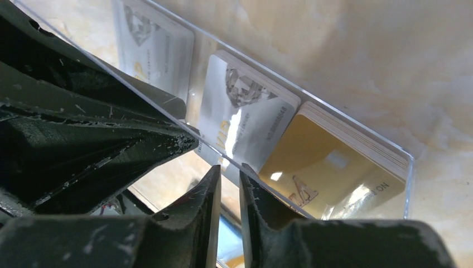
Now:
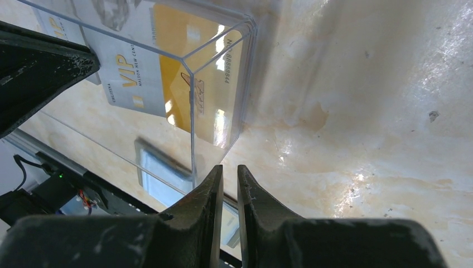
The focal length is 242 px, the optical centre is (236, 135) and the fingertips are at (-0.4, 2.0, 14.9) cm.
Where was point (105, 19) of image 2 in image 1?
[230, 91]
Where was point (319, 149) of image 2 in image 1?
out of view
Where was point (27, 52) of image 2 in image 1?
[136, 131]
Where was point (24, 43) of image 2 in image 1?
[137, 125]
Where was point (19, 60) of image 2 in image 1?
[124, 138]
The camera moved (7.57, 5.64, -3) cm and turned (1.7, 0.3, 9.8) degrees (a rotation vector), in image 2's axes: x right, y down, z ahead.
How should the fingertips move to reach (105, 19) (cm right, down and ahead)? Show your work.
In image 1: (230, 91)
Lens distortion: small
Without the rotation = (230, 91) rotated by (-1.7, -0.3, -9.8) degrees = (222, 100)
Shift in x = 222 − 105 = 117 px
Pixels from centre = 222 − 236 = -14 px
Depth = (focal length × move right − pixels from centre × move ahead) / shift = (242 × 7.57 − (-14) × (-3)) / 117 = (1831.94 − 42) / 117 = 1789.94 / 117 = 15.3 cm
Right of the camera = (x − centre x) × depth / focal length = (105 − 236) × 15.3 / 242 = -8.3 cm
Down from the camera = (y − centre y) × depth / focal length = (19 − 135) × 15.3 / 242 = -7.3 cm
From the fingertips = (right, down, depth) − fingertips = (-8.3, -7.3, 15.3) − (-0.4, 2.0, 14.9) = (-7.9, -9.3, 0.4) cm
If I closed now, would that point be between the fingertips? no
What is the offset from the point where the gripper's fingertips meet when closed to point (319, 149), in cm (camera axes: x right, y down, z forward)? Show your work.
In image 1: out of view, so can't triangulate
Estimated depth ≈ 16.1 cm
Right of the camera = (x − centre x) × depth / focal length = (319 − 236) × 16.1 / 242 = 5.5 cm
Down from the camera = (y − centre y) × depth / focal length = (149 − 135) × 16.1 / 242 = 0.9 cm
From the fingertips = (right, down, depth) − fingertips = (5.5, 0.9, 16.1) − (-0.4, 2.0, 14.9) = (5.9, -1.1, 1.2) cm
If I closed now, would that point be between the fingertips? no
